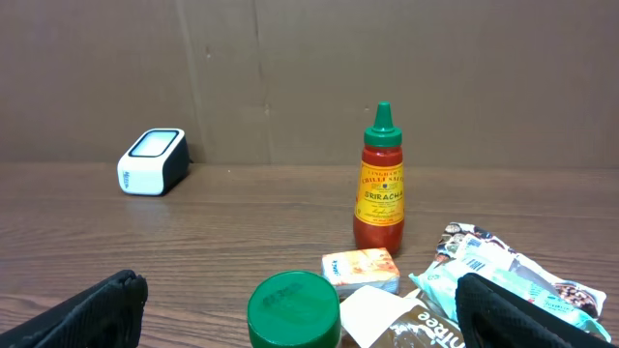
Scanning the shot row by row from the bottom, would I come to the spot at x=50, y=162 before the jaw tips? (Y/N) N
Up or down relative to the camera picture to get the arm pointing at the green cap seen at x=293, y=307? Down
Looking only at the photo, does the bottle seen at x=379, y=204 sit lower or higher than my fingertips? Higher
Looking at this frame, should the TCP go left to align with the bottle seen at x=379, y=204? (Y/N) N
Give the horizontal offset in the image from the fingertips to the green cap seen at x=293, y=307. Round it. Left: 1 centimetre
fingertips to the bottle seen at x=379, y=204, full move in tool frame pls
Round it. Right: 8 centimetres, down: 11 centimetres, forward: 24 centimetres
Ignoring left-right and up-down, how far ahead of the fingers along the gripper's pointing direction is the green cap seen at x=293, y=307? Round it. 9 centimetres
